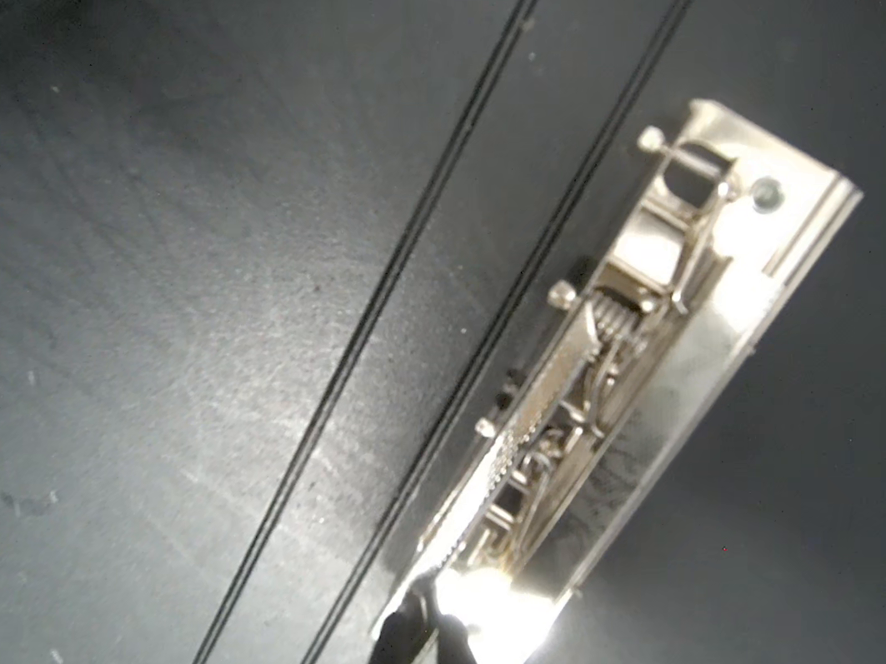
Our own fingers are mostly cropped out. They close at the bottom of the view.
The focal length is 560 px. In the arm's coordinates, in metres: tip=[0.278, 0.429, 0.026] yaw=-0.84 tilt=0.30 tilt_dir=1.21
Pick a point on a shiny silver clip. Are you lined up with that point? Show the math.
Shiny silver clip: pixel (652, 372)
Spot straight below the gripper: (426, 612)
Error right in the picture: about 0.037 m
Error up in the picture: about 0.042 m
Picture right, in the arm's axes = (cos(yaw), sin(yaw)) = (cos(-0.84), sin(-0.84)) = (0.667, -0.745)
Picture up, in the arm's axes = (-sin(yaw), cos(yaw)) = (0.745, 0.667)
Move = error right * picture right + error up * picture up = 0.037 * (0.667, -0.745) + 0.042 * (0.745, 0.667) = (0.056, 0.000) m
Target = tip + move = (0.278, 0.429) + (0.056, 0.000) = (0.334, 0.429) m
Length of the move = sqrt(0.056^2 + 0.000^2) = 0.056 m
Lined up (within 0.02 m)? 0.056 >= 0.02, so no
